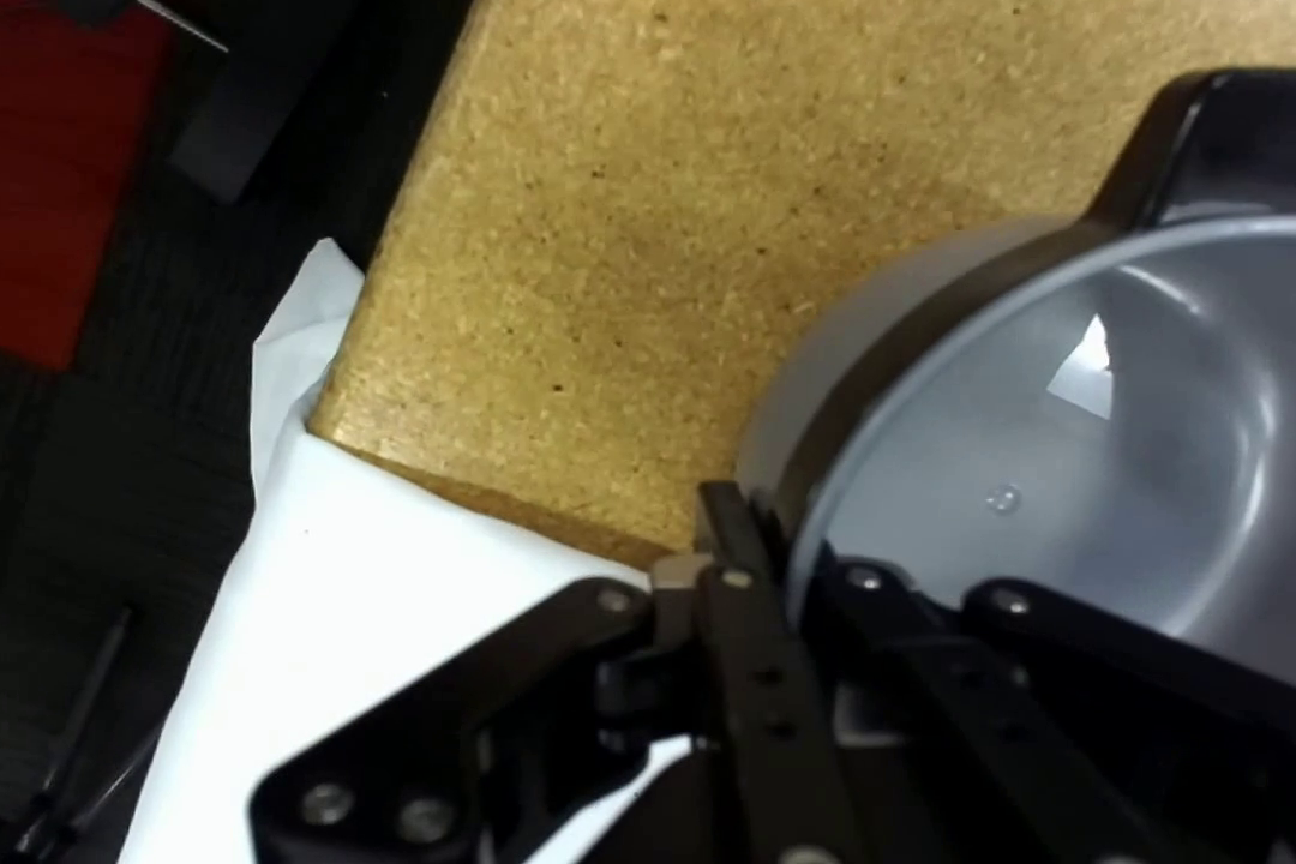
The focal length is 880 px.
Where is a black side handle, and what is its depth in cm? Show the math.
Position in the image: (1281, 144)
Edges: (1220, 70), (1227, 215)
Size in the image = √((1227 − 1220)² + (215 − 70)²) = 145 px
True size ≈ 1.9 cm
Depth = focal length × true size / size in the image = 880 × 1.9 / 145 = 11.5 cm
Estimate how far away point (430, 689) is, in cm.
10.2
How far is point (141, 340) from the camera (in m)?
0.933
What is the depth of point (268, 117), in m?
0.840
